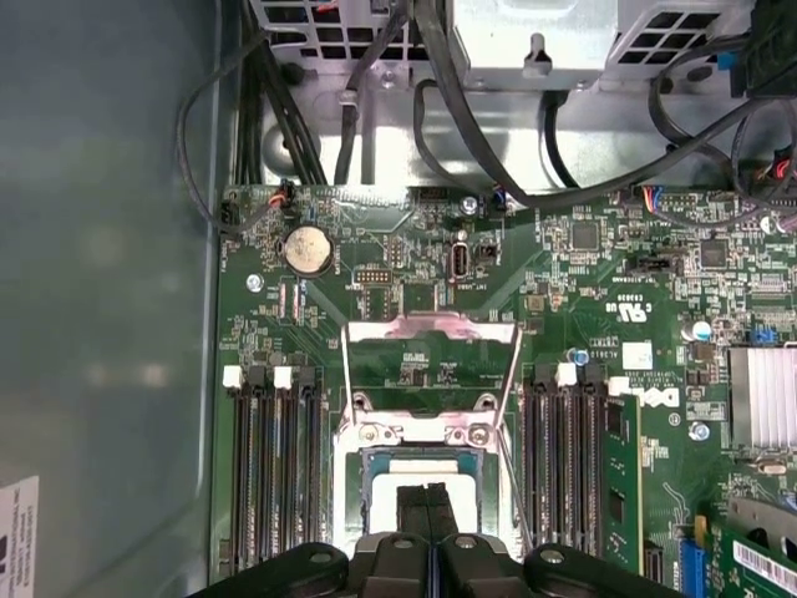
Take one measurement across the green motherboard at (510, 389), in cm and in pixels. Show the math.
True size ≈ 22.1 cm
Edge pixels: (218, 381), (744, 396)
Size in pixels = √((744 - 218)² + (396 - 381)²) = 526 px
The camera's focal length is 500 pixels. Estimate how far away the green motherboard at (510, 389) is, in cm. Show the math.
Depth = focal length × true size / size in pixels = 500 × 22.1 / 526 = 21.0 cm
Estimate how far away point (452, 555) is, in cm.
10.1
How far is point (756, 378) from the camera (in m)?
0.205
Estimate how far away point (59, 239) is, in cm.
11.9
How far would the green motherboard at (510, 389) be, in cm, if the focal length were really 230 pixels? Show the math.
Depth = focal length × true size / size in pixels = 230 × 22.1 / 526 = 9.7 cm
